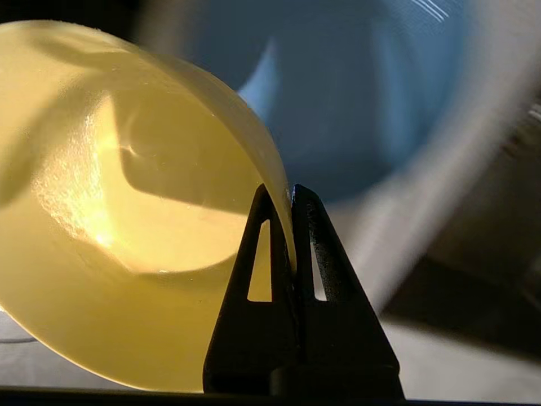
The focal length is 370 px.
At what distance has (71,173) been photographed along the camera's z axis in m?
0.15

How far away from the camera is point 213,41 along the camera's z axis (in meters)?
0.23

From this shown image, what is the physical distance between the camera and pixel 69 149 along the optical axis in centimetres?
15.0

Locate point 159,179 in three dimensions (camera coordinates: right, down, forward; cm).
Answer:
(-4.9, -1.0, 16.0)

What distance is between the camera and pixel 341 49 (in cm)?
25.7

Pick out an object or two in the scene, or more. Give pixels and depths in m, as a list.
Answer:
- yellow bowl (72,192): 0.158 m
- periwinkle-blue plate (354,95): 0.272 m

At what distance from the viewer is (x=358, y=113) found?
0.28 meters

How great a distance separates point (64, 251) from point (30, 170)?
1.50 inches

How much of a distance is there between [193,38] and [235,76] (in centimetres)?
3.5

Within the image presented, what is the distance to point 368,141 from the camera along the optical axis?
289 mm

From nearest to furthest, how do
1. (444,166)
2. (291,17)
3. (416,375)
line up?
(291,17)
(444,166)
(416,375)

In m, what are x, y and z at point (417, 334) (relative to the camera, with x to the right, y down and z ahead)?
(0.157, 0.140, 0.399)

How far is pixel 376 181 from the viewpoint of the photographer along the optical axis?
0.964ft

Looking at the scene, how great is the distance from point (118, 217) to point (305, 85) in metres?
0.16

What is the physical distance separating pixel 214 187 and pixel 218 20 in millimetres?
131

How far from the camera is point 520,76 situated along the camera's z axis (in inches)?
11.79

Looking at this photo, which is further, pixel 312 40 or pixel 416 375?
pixel 416 375

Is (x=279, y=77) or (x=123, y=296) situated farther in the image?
(x=279, y=77)
